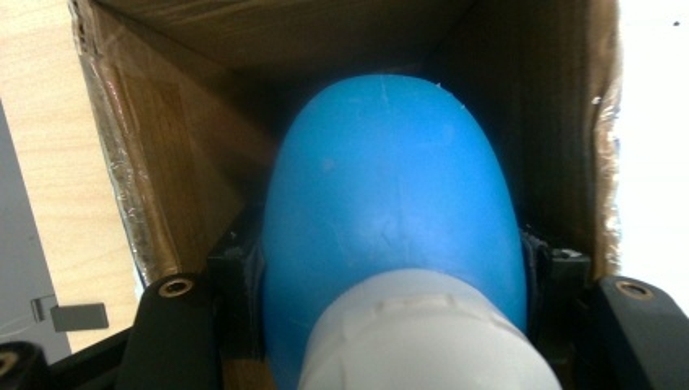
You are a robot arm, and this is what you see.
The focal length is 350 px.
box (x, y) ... (182, 163)
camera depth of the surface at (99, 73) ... 68mm
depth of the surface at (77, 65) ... 252mm
